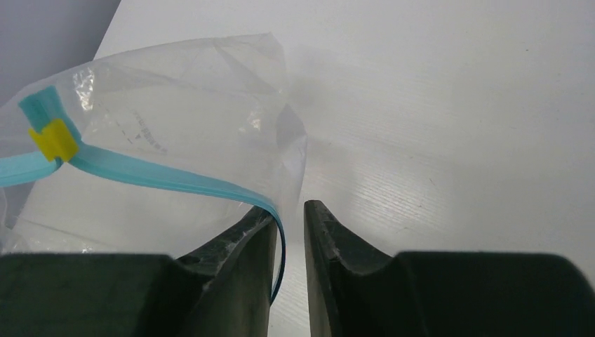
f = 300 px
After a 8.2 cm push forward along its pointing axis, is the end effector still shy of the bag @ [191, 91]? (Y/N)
Y
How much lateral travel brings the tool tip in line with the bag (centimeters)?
Roughly 9.1 cm left.
